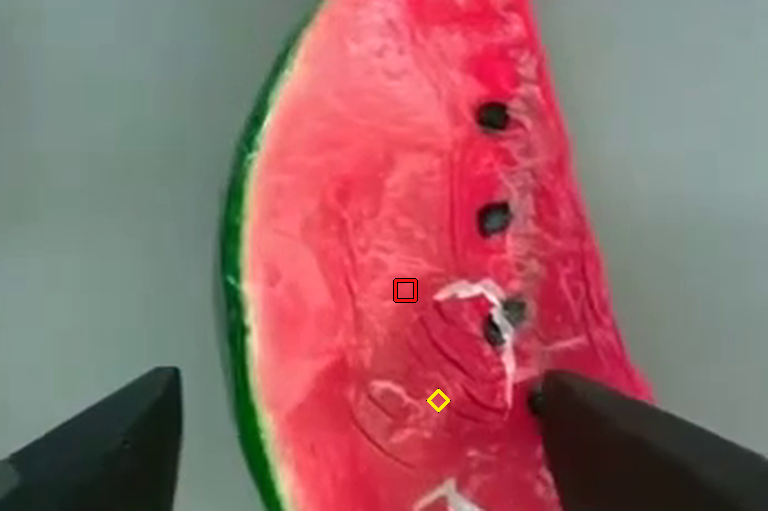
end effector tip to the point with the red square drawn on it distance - 2 centimeters.
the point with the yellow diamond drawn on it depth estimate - 10 centimeters.
